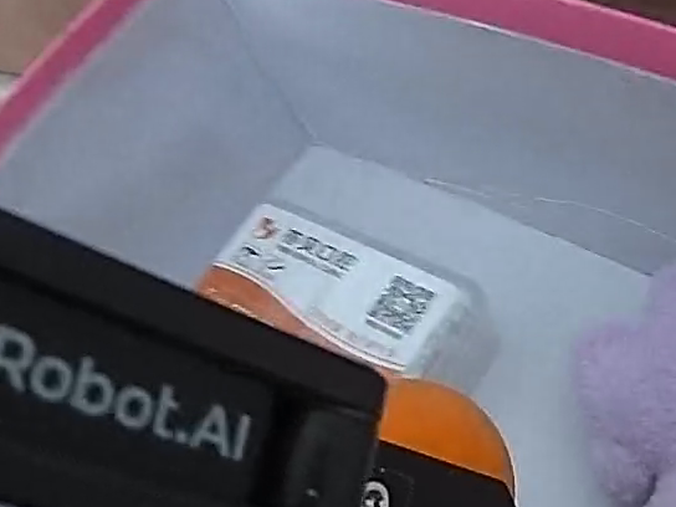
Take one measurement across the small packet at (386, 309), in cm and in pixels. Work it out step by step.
Physical size ≈ 9.0 cm
Edges: (228, 245), (491, 352)
Apparent size = sqrt((491 - 228)^2 + (352 - 245)^2) = 284 px
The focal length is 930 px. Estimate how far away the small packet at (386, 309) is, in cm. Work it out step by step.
Distance from the camera = focal length * physical size / apparent size = 930 * 9.0 / 284 = 29.5 cm
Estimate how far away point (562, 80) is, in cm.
22.0
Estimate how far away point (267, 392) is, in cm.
7.7
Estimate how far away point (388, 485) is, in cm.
11.8
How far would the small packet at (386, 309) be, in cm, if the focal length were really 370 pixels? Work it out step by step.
Distance from the camera = focal length * physical size / apparent size = 370 * 9.0 / 284 = 11.7 cm
